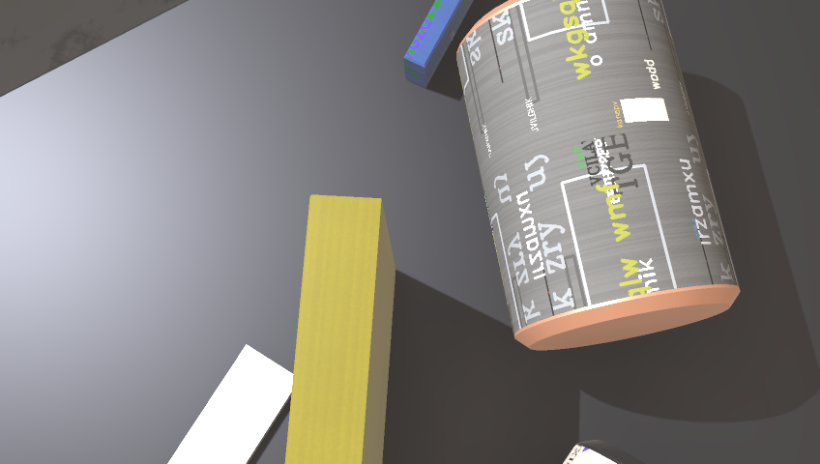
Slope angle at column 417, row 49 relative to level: 1°
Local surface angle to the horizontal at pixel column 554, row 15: 11°
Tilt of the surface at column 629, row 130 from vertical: 81°
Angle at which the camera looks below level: 76°
